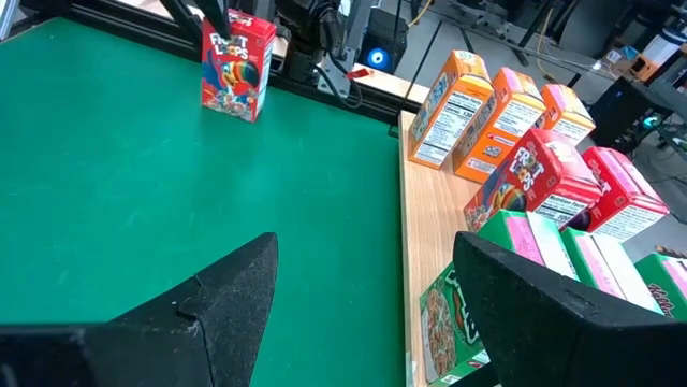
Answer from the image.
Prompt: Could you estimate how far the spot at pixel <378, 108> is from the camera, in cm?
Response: It's roughly 55.9 centimeters from the lens.

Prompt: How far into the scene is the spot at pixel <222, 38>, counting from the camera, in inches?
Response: I'd say 15.4 inches.

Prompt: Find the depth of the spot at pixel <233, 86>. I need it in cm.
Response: About 43.2 centimeters.

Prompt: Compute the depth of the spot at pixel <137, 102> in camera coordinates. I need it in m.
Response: Around 0.427 meters.

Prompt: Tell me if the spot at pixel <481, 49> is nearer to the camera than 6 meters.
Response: Yep

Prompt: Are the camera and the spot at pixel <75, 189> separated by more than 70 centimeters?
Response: Nope

